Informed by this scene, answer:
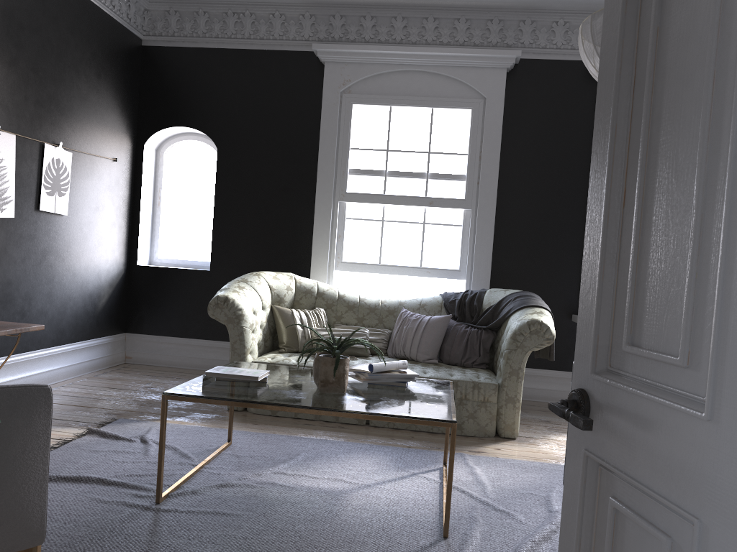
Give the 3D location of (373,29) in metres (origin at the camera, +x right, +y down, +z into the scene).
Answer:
(0.05, -2.67, 6.58)

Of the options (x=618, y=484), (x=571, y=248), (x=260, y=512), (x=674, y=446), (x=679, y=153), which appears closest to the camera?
(x=674, y=446)

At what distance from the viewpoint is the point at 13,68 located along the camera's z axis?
494 centimetres

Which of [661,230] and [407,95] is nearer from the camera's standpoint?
[661,230]

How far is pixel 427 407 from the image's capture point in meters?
3.24

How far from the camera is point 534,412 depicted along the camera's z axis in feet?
19.5

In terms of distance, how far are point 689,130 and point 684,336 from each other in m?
0.36

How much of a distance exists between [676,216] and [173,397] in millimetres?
2593

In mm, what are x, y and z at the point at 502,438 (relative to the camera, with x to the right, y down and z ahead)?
(1042, 1161, 4955)

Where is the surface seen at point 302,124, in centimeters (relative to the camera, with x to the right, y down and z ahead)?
(-70, -173, 674)

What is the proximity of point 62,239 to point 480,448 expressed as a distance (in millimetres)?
4066

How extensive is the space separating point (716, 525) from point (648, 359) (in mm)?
326

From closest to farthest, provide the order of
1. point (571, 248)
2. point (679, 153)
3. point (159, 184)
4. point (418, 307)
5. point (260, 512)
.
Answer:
point (679, 153), point (260, 512), point (418, 307), point (571, 248), point (159, 184)

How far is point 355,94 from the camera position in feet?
21.5

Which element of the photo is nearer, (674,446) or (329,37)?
(674,446)

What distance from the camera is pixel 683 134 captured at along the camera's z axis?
1144 mm

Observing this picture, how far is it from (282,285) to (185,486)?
2730mm

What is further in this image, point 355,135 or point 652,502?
point 355,135

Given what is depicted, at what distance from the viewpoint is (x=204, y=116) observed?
6.85m

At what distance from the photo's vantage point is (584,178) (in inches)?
253

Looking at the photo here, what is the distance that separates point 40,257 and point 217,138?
7.46ft

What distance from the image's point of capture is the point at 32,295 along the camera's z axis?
17.7 feet

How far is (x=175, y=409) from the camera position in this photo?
5.11m
